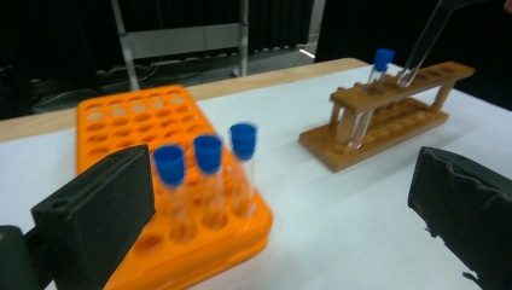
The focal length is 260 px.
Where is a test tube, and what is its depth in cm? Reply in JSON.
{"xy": [168, 155], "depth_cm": 13.4}
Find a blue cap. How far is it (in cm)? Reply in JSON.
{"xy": [242, 129], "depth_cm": 15.4}
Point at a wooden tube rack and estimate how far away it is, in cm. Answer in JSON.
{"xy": [403, 117], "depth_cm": 37.9}
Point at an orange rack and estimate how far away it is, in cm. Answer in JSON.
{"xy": [153, 117], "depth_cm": 28.2}
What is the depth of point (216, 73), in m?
2.03
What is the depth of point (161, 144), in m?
0.25
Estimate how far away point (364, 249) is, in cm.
22.4
